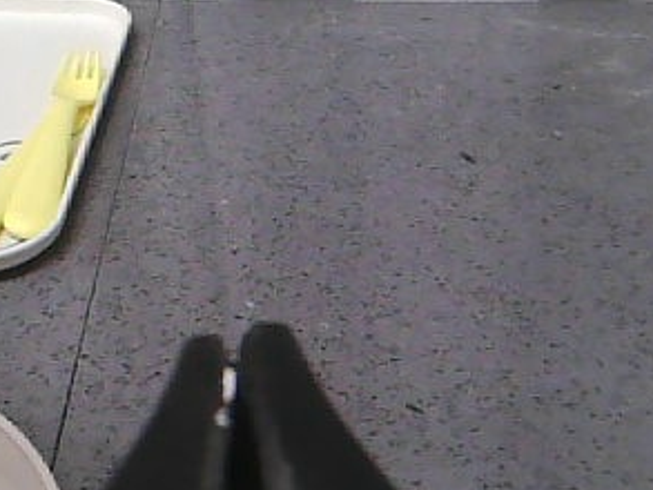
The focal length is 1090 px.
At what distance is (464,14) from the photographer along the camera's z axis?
0.686 m

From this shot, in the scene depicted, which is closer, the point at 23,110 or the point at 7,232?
the point at 7,232

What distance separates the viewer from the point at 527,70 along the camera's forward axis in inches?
24.71

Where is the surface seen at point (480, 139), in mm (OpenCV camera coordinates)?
(78, -54, 564)

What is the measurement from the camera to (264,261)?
473mm

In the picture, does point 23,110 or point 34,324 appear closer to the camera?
point 34,324

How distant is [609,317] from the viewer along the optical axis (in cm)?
45.4

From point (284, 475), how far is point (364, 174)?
449 millimetres

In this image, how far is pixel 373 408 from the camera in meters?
0.406

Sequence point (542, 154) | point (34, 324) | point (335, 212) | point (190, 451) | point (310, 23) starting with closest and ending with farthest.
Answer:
point (190, 451)
point (34, 324)
point (335, 212)
point (542, 154)
point (310, 23)

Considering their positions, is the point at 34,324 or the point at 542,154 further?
the point at 542,154

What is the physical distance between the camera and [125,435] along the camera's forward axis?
390 mm

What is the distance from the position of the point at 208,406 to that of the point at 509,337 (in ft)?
1.164

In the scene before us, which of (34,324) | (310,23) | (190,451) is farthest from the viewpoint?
(310,23)

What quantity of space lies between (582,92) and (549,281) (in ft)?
0.574

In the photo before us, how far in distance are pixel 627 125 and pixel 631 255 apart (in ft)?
0.375

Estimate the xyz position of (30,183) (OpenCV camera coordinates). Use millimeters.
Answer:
(-134, -27, 488)

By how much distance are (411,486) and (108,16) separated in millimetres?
373

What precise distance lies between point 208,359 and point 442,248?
38.5cm

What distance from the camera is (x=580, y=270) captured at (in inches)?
18.81

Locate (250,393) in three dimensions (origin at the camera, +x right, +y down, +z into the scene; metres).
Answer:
(-0.007, 0.013, 0.099)

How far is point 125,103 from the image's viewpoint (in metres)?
0.577

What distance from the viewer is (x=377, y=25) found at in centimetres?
66.6
